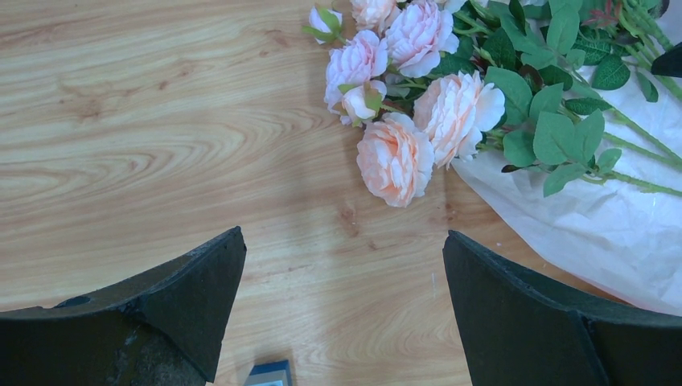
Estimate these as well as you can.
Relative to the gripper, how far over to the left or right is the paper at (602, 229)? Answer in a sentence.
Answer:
Seen from the wrist camera, the paper at (602, 229) is offset from the fingertips by 23.8 centimeters right.
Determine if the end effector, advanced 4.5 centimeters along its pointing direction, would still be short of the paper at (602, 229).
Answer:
yep
